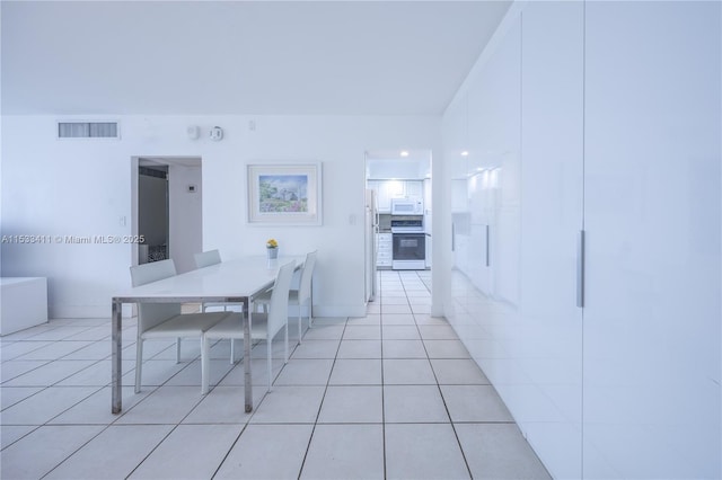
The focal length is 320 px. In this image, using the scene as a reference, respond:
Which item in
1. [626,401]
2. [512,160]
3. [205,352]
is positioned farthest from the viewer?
[205,352]

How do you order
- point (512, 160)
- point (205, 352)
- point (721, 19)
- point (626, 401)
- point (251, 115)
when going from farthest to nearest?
point (251, 115) > point (205, 352) > point (512, 160) > point (626, 401) > point (721, 19)

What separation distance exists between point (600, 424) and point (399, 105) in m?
3.32

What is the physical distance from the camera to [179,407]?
6.79 ft

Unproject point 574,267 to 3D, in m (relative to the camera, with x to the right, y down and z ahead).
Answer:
(0.83, 0.11, 1.24)

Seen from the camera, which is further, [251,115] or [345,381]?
[251,115]

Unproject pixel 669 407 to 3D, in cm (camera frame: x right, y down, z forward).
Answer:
(80, 44, 83)

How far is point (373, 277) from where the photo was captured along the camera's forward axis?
504 centimetres

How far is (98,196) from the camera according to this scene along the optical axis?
13.4ft

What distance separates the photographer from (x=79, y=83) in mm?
3068

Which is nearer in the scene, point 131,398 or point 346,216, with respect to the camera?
point 131,398

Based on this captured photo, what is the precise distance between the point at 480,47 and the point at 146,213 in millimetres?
5301

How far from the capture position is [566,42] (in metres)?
1.28

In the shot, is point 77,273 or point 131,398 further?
point 77,273

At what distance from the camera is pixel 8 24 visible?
7.00 ft

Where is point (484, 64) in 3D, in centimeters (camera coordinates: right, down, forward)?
(91, -129, 234)

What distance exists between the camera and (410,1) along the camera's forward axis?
1.89m

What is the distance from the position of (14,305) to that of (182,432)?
3.31 metres

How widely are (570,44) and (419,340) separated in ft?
8.69

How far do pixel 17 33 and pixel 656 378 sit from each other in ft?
13.0

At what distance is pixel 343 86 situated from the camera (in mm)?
3084

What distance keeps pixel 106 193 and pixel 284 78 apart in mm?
2934

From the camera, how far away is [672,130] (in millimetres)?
816
